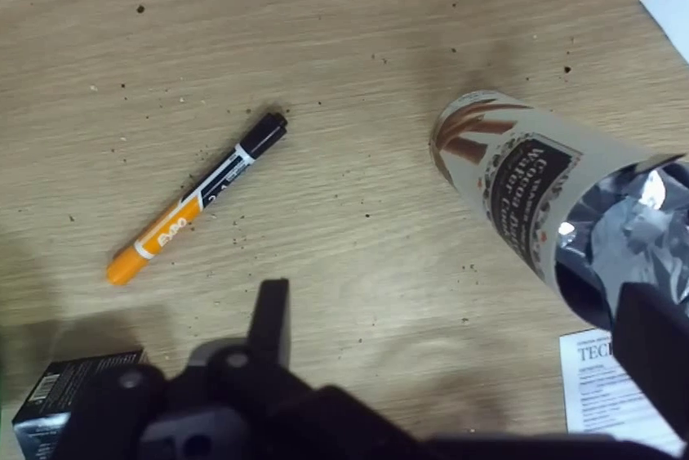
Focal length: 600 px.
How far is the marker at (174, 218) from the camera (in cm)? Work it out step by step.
Physical size ≈ 15.7 cm
Edges: (109, 281), (283, 116)
Size in the image = sqrt((283 - 109)^2 + (281 - 116)^2) = 240 px
Distance = focal length * physical size / size in the image = 600 * 15.7 / 240 = 39.2 cm
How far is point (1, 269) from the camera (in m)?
0.400
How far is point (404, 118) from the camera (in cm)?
38.1
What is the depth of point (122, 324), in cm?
41.9
